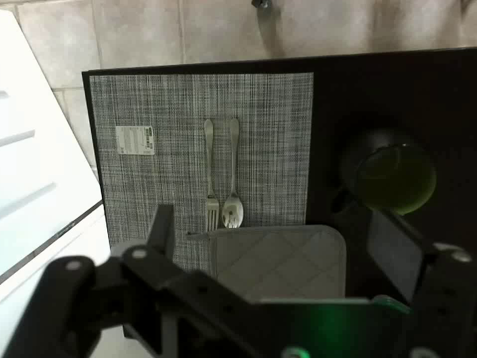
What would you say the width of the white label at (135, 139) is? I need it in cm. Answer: 6.3cm
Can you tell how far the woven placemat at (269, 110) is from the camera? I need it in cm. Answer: 51.1cm
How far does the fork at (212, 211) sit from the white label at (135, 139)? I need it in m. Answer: 0.165m
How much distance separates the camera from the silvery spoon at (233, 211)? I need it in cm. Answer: 56.3cm
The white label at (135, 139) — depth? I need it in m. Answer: 0.572m
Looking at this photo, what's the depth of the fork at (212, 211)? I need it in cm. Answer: 57.7cm
